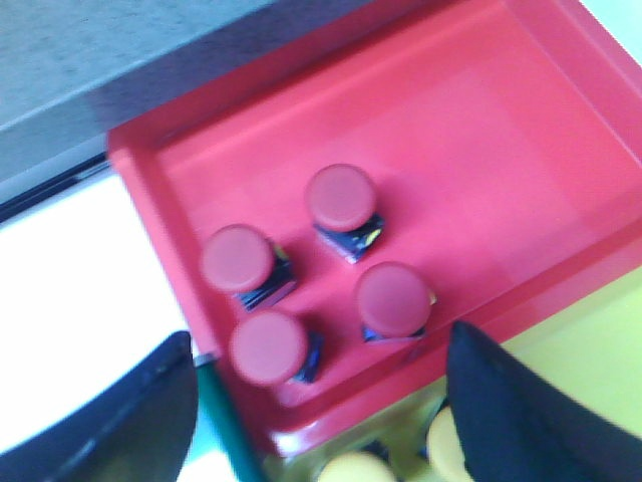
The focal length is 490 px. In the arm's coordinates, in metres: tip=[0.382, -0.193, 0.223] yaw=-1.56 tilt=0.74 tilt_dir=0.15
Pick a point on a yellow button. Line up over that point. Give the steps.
Yellow button: at (353, 466)
Spot straight below the gripper: (370, 397)
Gap right in the image ~ -0.007 m
Gap up in the image ~ -0.031 m
Image right, in the arm's axes = (cos(yaw), sin(yaw)) = (cos(-1.56), sin(-1.56)) = (0.011, -1.000)
Image up, in the arm's axes = (-sin(yaw), cos(yaw)) = (1.000, 0.011)
Move = gap right * image right + gap up * image up = -0.007 * (0.011, -1.000) + (-0.031) * (1.000, 0.011) = (-0.031, 0.007) m
New position = tip + move = (0.382, -0.193) + (-0.031, 0.007) = (0.351, -0.186) m
Distance to move = sqrt((-0.031)**2 + 0.007**2) = 0.032 m
Lined up before the move (within 0.02 m)? 0.032 >= 0.02, so no
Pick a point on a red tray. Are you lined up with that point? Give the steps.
Red tray: at (489, 114)
Spot straight below the gripper: (370, 397)
Gap right in the image ~ 0.093 m
Gap up in the image ~ 0.187 m
Image right, in the arm's axes = (cos(yaw), sin(yaw)) = (cos(-1.56), sin(-1.56)) = (0.011, -1.000)
Image up, in the arm's axes = (-sin(yaw), cos(yaw)) = (1.000, 0.011)
Move = gap right * image right + gap up * image up = 0.093 * (0.011, -1.000) + 0.187 * (1.000, 0.011) = (0.188, -0.091) m
New position = tip + move = (0.382, -0.193) + (0.188, -0.091) = (0.570, -0.284) m
Distance to move = sqrt(0.188**2 + (-0.091)**2) = 0.209 m
Lined up (within 0.02 m)? 0.209 >= 0.02, so no
